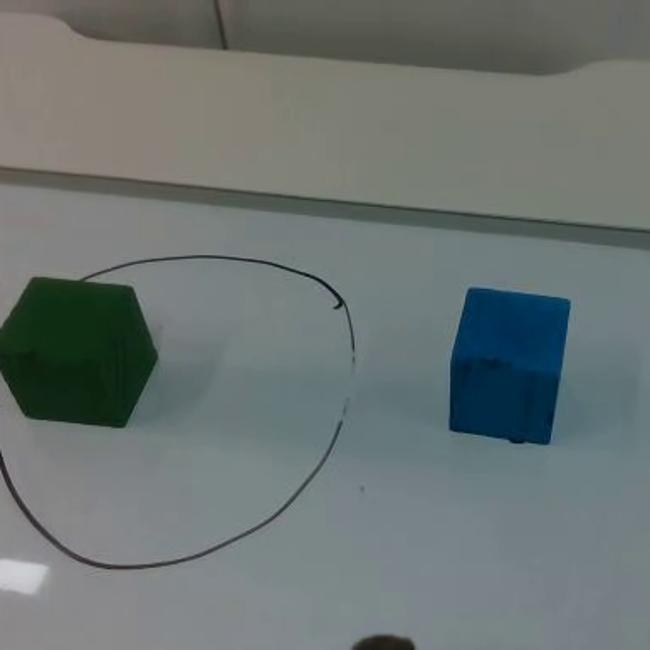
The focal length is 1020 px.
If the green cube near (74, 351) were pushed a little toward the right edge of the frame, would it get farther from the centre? no
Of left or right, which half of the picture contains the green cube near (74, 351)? left
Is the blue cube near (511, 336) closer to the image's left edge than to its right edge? no
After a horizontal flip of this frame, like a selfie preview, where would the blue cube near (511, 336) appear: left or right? left
